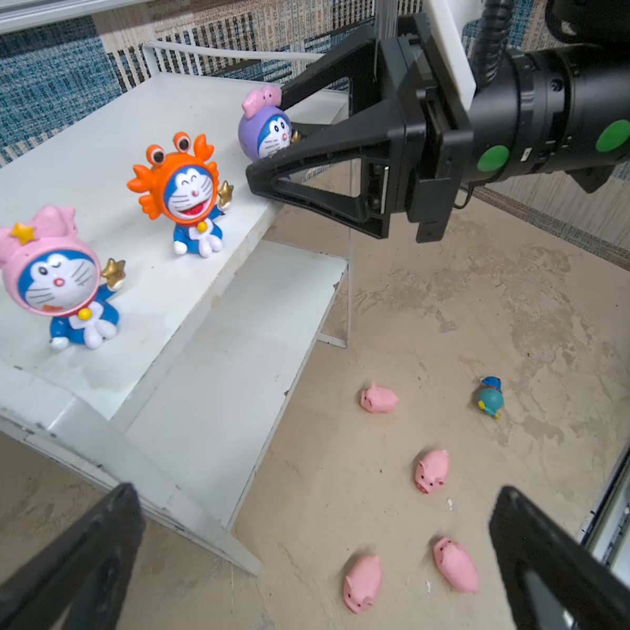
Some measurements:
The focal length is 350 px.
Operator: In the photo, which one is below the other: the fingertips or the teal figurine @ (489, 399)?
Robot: the fingertips
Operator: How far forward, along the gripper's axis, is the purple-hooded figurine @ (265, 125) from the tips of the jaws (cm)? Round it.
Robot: 14 centimeters
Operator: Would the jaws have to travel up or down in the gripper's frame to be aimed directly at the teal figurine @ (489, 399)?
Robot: down
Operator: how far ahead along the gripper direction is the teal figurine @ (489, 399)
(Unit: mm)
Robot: 290 millimeters
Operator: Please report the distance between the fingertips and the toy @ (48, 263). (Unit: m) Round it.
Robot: 0.11 meters
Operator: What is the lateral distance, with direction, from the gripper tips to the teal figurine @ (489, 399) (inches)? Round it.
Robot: right by 9 inches
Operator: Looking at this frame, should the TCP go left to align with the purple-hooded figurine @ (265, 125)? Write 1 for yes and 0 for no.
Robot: 1
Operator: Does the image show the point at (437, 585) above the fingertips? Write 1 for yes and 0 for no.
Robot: 0
